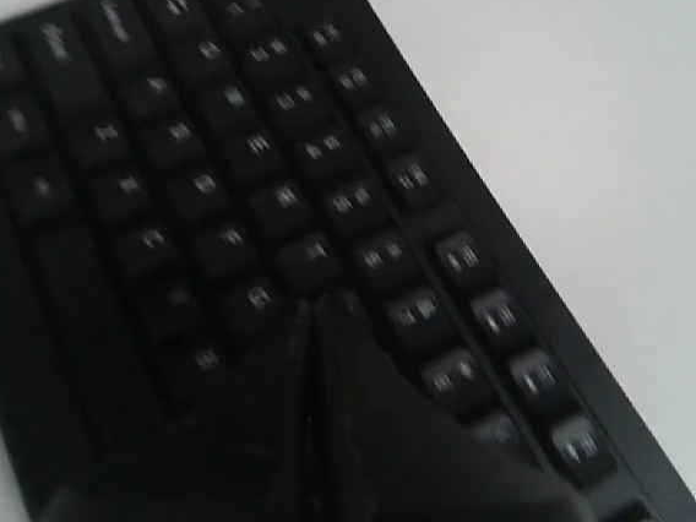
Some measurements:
I'm teleoperating. How do I nudge the gripper in its own frame to get to the keyboard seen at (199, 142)? Left 3.1 cm, up 2.9 cm, forward 6.9 cm
